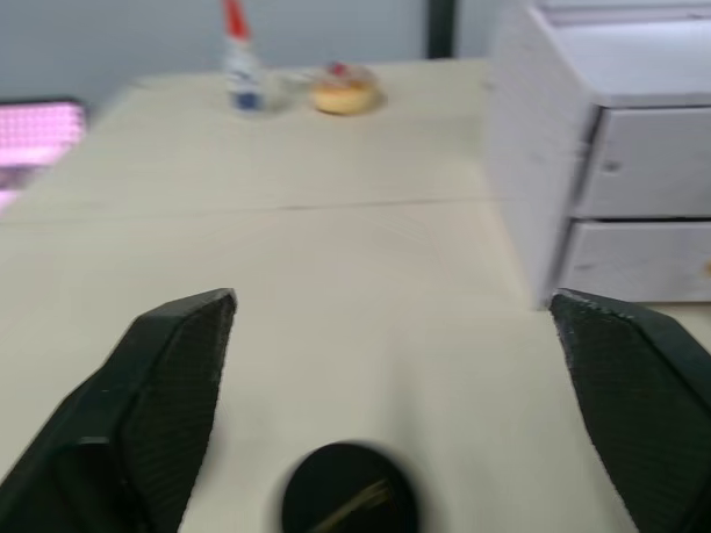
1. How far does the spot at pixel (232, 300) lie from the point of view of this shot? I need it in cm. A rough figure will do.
10
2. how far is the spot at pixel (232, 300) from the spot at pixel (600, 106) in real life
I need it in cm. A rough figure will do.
17
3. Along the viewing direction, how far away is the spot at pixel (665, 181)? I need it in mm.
200
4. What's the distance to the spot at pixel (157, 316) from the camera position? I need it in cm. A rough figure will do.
8
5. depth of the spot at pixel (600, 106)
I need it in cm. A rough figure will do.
19
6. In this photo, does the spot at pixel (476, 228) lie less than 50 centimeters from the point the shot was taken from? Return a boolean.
true
